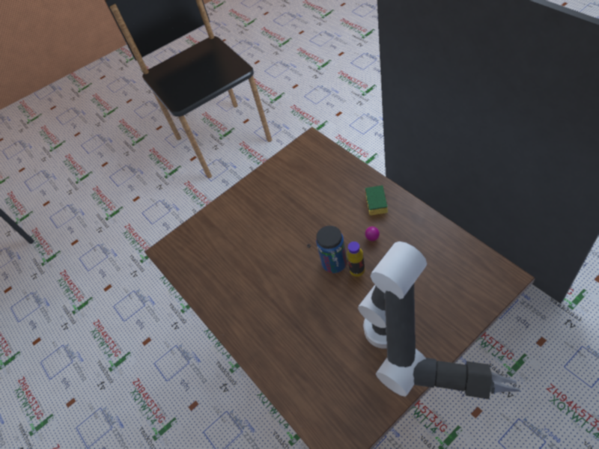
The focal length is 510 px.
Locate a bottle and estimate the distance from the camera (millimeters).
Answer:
(356, 260), 1368 millimeters

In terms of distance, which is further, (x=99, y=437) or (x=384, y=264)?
(x=99, y=437)

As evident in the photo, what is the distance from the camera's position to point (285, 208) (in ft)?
5.329

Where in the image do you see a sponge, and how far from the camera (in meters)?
(376,200), 1.542 meters

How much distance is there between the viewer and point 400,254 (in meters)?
1.001

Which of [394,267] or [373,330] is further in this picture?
[373,330]

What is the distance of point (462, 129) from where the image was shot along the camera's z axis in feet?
5.812

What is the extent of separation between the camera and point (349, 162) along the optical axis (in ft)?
5.555

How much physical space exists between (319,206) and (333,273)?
0.247 metres

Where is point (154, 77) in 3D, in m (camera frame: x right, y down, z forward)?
(-0.705, -0.716, 2.485)

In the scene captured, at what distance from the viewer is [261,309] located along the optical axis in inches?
56.26

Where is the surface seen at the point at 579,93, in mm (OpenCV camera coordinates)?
(726, -338, 1323)

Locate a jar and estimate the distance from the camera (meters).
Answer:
[332, 248], 1.357 meters

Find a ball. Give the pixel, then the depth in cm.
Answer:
(372, 233), 146.6 cm

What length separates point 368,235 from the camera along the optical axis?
4.826ft

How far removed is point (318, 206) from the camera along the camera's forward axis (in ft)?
5.268

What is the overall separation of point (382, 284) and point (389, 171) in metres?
1.402

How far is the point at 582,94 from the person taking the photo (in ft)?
4.322

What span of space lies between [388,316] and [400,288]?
0.313 ft

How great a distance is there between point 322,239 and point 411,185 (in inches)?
40.89
